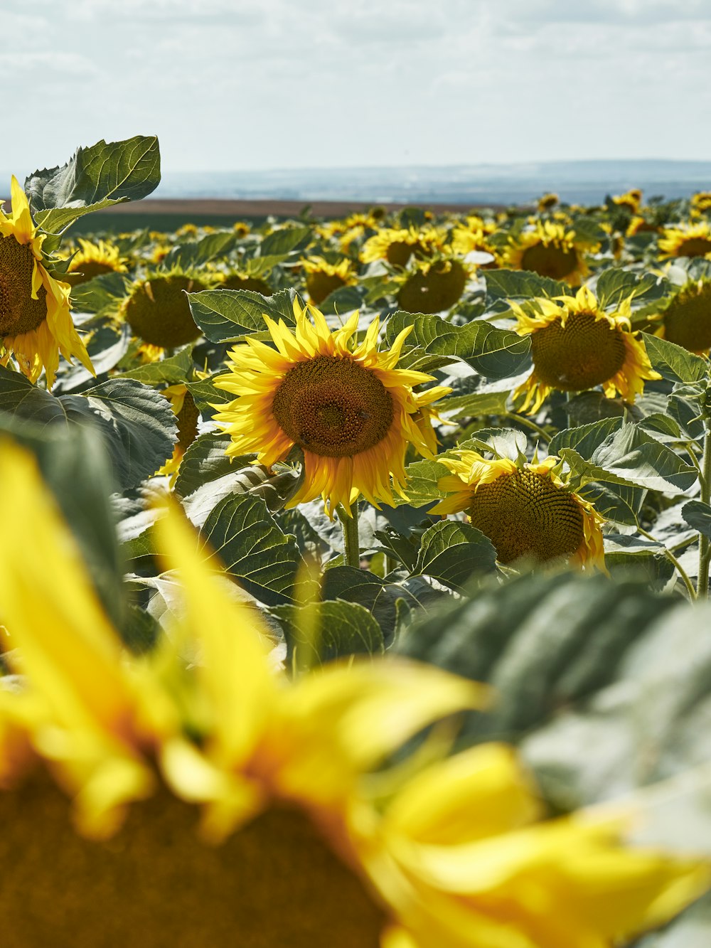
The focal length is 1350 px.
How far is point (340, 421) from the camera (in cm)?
152.0
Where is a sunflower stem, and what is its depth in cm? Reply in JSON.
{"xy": [350, 534], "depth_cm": 156.0}
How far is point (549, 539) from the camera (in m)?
1.559
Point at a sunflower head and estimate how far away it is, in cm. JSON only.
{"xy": [328, 407], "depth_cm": 152.1}
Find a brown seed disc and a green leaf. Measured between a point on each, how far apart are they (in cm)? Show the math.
Brown seed disc: at (333, 407), depth: about 151.8 cm
Green leaf: at (466, 342), depth: about 153.5 cm
Gap in the image plane: about 16.8 cm
Depth gap = 153.5 - 151.8 = 1.7 cm
Distance = sqrt(gap in the image plane^2 + depth gap^2) = sqrt(16.8^2 + 1.7^2) = 16.9 cm
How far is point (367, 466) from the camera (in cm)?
156.6
